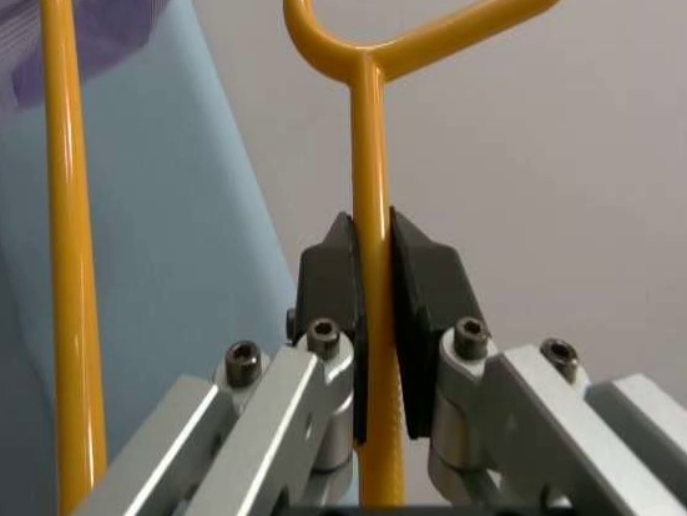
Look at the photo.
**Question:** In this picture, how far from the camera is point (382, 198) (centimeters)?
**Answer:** 13.5 cm

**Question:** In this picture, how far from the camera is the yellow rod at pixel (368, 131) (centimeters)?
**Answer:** 13.8 cm

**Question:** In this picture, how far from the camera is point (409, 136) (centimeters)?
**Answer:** 75.4 cm

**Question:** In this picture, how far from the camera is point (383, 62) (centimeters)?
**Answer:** 14.5 cm

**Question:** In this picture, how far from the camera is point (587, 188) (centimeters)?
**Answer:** 74.4 cm

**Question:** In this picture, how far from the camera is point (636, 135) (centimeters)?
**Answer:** 74.0 cm

